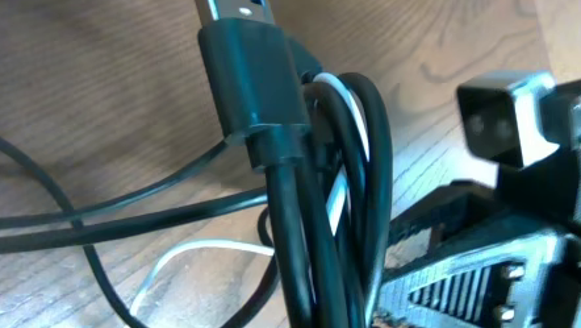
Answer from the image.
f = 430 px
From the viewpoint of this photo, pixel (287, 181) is 7cm away.
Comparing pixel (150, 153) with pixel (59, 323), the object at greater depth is pixel (150, 153).
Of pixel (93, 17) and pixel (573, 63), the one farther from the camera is pixel (573, 63).
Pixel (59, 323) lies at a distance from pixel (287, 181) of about 19cm.
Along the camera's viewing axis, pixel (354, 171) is 8cm out.
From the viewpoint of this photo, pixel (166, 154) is 25cm away.
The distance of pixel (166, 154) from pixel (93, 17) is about 8cm.
